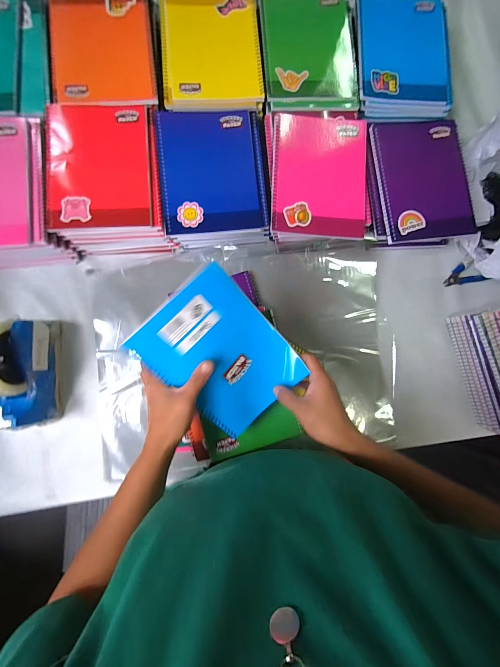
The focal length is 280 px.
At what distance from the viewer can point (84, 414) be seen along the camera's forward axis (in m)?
0.465

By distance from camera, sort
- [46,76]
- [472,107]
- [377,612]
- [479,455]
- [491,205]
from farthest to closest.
1. [479,455]
2. [472,107]
3. [491,205]
4. [46,76]
5. [377,612]

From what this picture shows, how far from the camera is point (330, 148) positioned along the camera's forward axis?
1.436 ft

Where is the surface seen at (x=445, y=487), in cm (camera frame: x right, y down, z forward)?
(21.8, 17.1, 30.9)

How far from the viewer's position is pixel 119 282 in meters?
0.476

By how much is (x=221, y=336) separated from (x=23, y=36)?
0.564 metres

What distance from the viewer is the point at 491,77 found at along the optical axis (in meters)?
0.543

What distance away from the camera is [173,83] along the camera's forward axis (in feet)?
1.415

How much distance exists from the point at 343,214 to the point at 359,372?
266mm

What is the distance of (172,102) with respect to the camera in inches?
17.02

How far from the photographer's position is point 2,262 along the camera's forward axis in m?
0.462

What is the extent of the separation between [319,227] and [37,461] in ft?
1.917

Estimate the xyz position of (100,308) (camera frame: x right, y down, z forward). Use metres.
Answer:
(-0.255, -0.044, 0.474)

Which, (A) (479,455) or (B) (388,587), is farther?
(A) (479,455)

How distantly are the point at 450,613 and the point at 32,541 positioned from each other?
147.3 cm

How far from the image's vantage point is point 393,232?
43.4 cm

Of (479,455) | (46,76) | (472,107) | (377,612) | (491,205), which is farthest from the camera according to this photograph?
(479,455)

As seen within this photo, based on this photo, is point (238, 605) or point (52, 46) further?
point (52, 46)

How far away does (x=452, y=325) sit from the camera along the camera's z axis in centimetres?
48.8

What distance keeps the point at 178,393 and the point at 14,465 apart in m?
0.345

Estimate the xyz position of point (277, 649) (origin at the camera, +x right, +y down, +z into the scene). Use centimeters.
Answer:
(1.5, 16.9, 15.0)

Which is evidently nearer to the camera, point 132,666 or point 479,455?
point 132,666

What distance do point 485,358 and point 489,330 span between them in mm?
48
